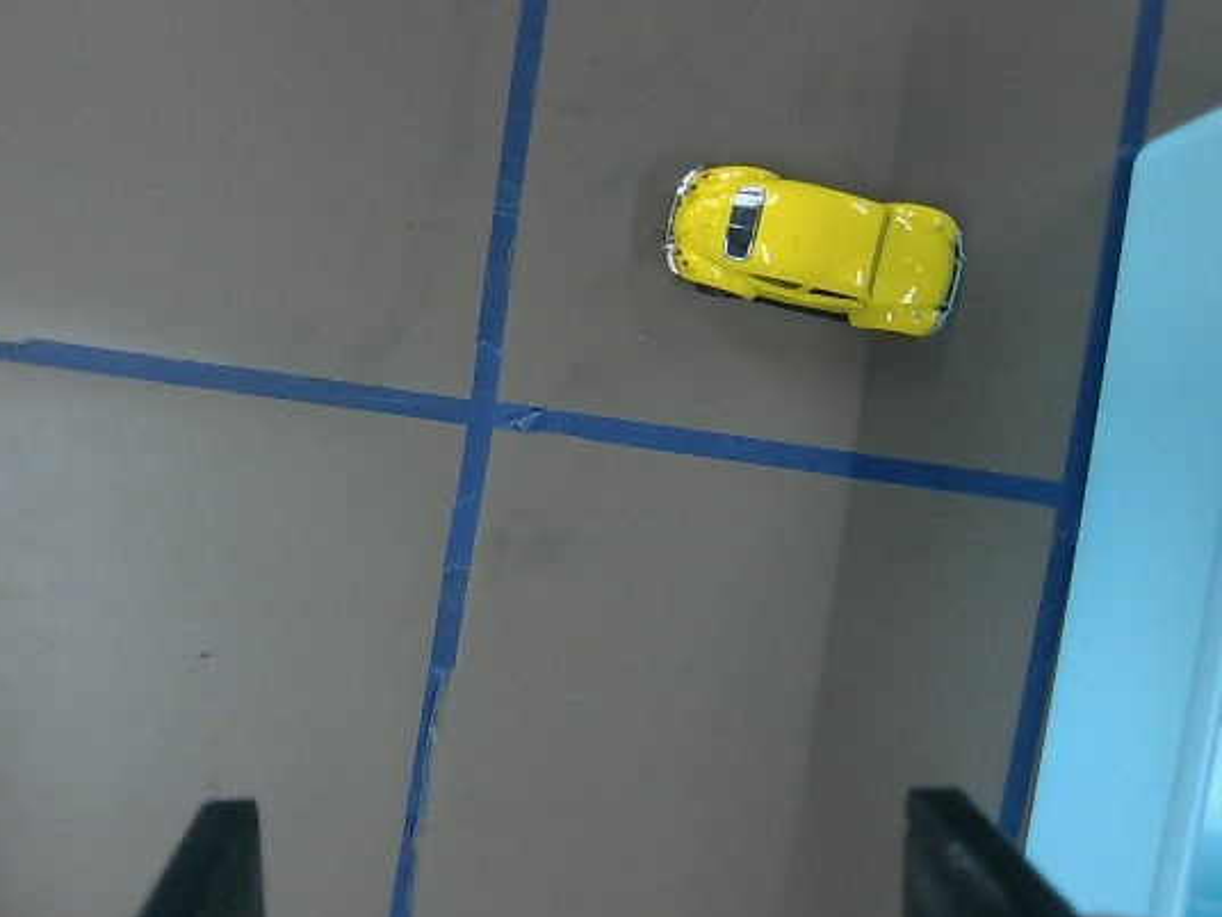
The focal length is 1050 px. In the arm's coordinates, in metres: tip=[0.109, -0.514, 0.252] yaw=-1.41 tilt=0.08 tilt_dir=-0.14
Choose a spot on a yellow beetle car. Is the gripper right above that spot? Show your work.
Yellow beetle car: pixel (758, 236)
Going straight down, the gripper lands at: (515, 572)
Offset right in the image ≈ 0.088 m
Offset up in the image ≈ 0.125 m
Image right, in the arm's axes = (cos(yaw), sin(yaw)) = (cos(-1.41), sin(-1.41)) = (0.160, -0.987)
Image up, in the arm's axes = (-sin(yaw), cos(yaw)) = (0.987, 0.160)
Move = offset right × image right + offset up × image up = 0.088 × (0.160, -0.987) + 0.125 × (0.987, 0.160) = (0.137, -0.067) m
Target = tip + move = (0.109, -0.514) + (0.137, -0.067) = (0.246, -0.581) m
Distance to move = √(0.137² + (-0.067)²) = 0.153 m
Lined up (within 0.02 m)? 0.153 ≥ 0.02, so no
